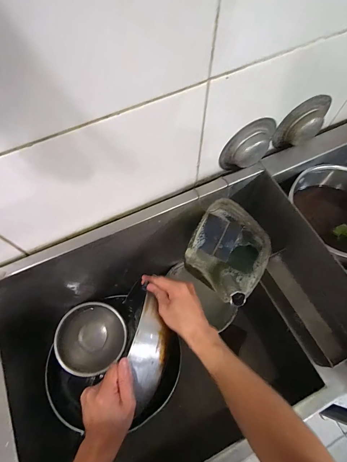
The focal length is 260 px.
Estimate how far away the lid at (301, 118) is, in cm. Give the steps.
Edges: (277, 149), (330, 96)
Actual span ≈ 13.0 cm
Apparent span = √((330 − 277)² + (149 − 96)²) = 75 px
Distance from the camera = focal length × actual span ÷ apparent span = 260 × 13.0 ÷ 75 = 45.1 cm
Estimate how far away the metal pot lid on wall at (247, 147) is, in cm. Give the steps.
Edges: (274, 119), (224, 170)
Actual span ≈ 11.8 cm
Apparent span = √((274 − 224)² + (170 − 119)²) = 71 px
Distance from the camera = focal length × actual span ÷ apparent span = 260 × 11.8 ÷ 71 = 43.2 cm
